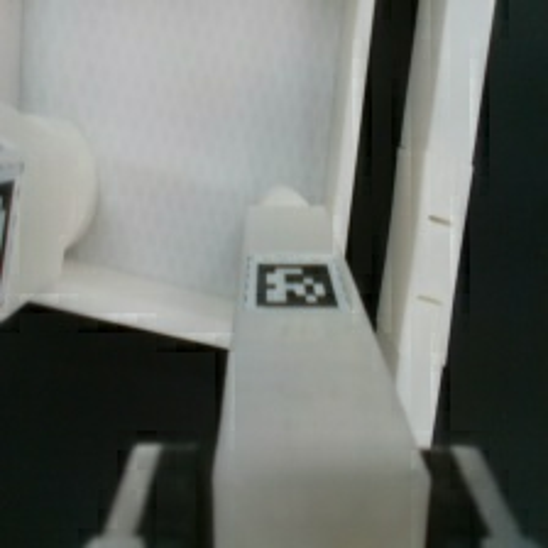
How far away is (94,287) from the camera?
0.526ft

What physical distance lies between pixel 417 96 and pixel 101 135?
0.465 ft

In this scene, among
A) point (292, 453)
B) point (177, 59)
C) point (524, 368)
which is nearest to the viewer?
point (292, 453)

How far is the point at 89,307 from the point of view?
0.504 feet

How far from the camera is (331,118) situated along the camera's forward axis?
0.182 m

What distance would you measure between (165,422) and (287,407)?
143 mm

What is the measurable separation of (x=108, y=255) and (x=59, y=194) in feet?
0.131

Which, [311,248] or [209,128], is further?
[209,128]

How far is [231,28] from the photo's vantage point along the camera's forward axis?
0.174 m

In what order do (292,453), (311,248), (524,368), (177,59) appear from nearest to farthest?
(292,453) < (311,248) < (177,59) < (524,368)

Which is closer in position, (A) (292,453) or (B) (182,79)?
(A) (292,453)

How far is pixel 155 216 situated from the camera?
0.591 ft

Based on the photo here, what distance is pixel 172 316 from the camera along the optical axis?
6.24 inches

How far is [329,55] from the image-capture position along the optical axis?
0.179 meters

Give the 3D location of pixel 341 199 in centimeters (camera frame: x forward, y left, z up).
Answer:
(16.0, -2.6, 1.6)

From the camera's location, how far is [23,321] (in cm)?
18.3

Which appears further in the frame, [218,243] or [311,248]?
[218,243]

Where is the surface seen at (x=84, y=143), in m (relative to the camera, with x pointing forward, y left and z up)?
(0.169, 0.084, 0.031)

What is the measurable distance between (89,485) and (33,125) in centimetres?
10.6

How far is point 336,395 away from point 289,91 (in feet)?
0.410

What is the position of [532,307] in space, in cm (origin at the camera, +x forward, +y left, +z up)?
(20.3, -13.3, -1.1)

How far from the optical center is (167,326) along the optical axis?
15.8cm

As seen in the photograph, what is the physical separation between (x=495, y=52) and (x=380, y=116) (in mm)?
58
